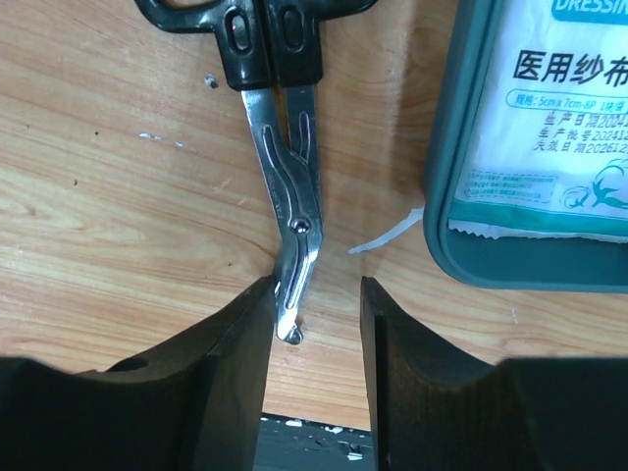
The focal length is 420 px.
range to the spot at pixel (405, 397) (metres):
0.06
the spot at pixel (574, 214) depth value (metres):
0.13
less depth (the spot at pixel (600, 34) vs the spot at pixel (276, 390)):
spot at pixel (600, 34)
